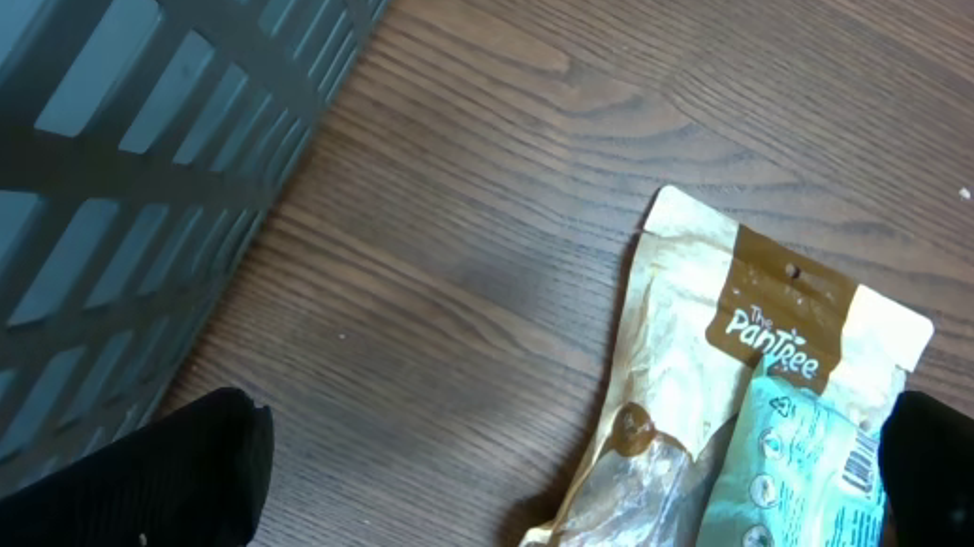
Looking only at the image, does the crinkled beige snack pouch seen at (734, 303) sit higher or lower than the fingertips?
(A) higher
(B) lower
(A) higher

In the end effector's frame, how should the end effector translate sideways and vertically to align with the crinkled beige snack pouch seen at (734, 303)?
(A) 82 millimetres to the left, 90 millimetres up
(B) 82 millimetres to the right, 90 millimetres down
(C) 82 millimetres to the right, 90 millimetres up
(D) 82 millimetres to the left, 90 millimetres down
(B) 82 millimetres to the right, 90 millimetres down

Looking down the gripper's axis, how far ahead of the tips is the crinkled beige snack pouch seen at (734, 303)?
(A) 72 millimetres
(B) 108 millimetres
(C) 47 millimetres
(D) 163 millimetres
(D) 163 millimetres

